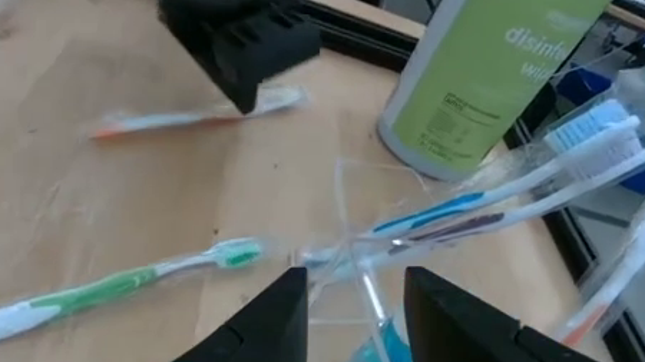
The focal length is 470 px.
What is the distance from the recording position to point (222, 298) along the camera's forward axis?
25.8 centimetres

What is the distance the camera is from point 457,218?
0.228 metres

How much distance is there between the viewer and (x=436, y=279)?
0.322 ft

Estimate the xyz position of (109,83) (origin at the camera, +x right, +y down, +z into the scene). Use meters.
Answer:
(-0.164, -0.075, 0.355)

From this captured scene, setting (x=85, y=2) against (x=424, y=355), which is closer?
(x=424, y=355)

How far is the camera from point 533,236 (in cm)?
41.8

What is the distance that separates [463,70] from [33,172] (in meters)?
0.305

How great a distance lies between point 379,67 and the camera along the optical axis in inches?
21.62

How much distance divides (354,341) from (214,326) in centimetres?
8.3

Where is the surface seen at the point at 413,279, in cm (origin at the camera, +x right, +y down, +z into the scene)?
(2.0, 2.1, 10.0)

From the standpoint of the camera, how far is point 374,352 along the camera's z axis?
0.196 meters

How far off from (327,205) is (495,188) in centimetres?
15.1

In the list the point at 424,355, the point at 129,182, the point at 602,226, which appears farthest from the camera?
the point at 602,226

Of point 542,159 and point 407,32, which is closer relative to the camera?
point 542,159

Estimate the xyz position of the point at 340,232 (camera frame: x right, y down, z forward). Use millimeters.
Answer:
(13, 37, 331)

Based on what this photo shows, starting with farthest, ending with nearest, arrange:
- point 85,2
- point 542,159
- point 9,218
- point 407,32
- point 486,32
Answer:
point 407,32 → point 85,2 → point 486,32 → point 9,218 → point 542,159

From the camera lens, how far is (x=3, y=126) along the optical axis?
0.288 m

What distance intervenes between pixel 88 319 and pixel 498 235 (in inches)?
12.62

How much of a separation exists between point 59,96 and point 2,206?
108mm

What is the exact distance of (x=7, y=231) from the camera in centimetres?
23.9

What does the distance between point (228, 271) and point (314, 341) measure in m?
0.065

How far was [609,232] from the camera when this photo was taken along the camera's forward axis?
2209mm

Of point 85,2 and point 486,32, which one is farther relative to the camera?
point 85,2
